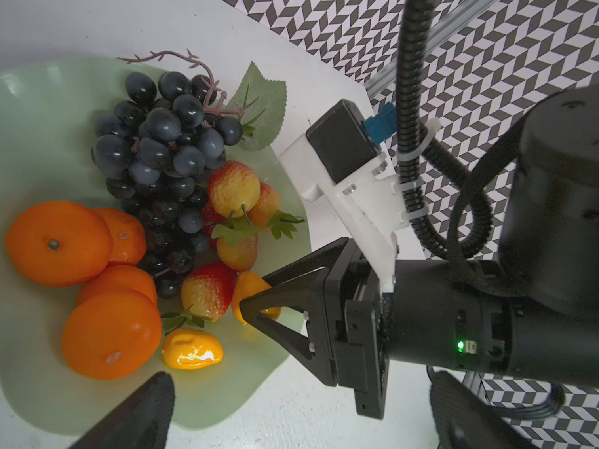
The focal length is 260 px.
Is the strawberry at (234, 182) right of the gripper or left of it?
left
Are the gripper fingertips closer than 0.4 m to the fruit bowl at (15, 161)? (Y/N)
Y
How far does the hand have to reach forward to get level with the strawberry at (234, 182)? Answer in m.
0.120 m
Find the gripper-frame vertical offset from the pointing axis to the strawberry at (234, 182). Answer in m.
up 0.028 m
